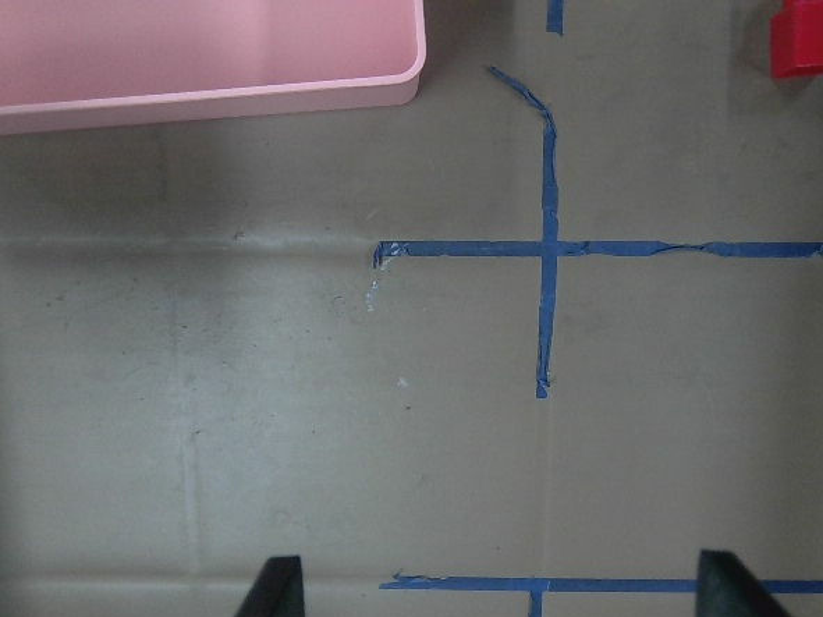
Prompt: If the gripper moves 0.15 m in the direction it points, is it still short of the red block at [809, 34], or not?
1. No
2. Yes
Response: 2.

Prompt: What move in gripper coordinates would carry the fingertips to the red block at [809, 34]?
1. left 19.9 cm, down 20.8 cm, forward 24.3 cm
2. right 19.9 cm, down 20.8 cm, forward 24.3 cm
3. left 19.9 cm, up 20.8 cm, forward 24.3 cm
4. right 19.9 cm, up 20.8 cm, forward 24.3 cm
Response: 4.

